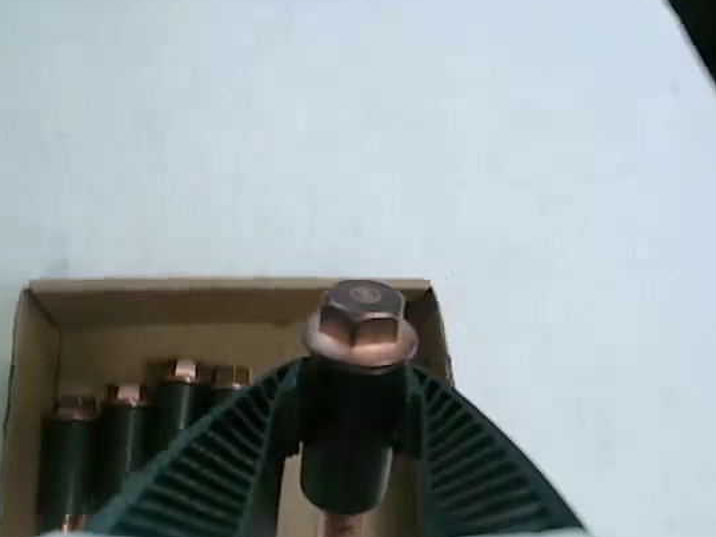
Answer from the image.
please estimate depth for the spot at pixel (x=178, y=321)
Approximately 27.9 centimeters
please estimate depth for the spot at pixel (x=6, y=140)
Approximately 30.3 centimeters
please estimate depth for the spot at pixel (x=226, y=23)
Approximately 36.8 centimeters
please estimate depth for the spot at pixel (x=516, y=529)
Approximately 8.2 centimeters
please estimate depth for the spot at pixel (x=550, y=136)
Approximately 38.9 centimeters
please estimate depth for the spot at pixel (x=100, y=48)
Approximately 34.1 centimeters
